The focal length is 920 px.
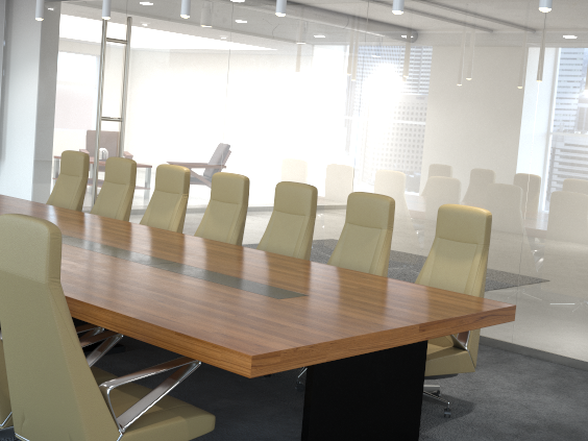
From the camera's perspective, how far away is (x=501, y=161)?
27.4ft

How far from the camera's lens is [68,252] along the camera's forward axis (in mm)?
6360

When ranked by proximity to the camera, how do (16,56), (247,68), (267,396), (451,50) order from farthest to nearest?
1. (16,56)
2. (247,68)
3. (451,50)
4. (267,396)

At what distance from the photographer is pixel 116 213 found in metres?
9.20

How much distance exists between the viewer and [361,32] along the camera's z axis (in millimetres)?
9407

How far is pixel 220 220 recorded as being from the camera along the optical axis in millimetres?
8232

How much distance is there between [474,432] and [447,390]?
0.93 m

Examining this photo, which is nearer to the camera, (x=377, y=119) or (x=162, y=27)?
(x=377, y=119)

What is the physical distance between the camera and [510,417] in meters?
6.38

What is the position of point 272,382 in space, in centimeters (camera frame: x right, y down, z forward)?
(-16, 118, 681)

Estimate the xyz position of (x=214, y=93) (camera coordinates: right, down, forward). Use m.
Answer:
(-0.94, -1.50, 10.93)

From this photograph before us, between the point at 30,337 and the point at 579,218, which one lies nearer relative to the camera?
the point at 30,337

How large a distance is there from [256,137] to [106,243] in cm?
384

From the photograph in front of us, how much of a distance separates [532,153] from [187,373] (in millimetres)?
4714

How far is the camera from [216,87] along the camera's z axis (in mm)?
10896

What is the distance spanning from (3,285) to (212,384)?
8.80 ft

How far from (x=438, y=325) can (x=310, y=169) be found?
5.02 metres

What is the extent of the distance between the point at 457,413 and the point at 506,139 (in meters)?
2.94

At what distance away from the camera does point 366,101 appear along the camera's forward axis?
370 inches

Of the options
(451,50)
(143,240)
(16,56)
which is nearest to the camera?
(143,240)

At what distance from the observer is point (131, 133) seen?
1200cm

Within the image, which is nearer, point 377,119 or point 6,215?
point 6,215

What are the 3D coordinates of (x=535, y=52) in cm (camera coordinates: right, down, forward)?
(213, -148, 808)
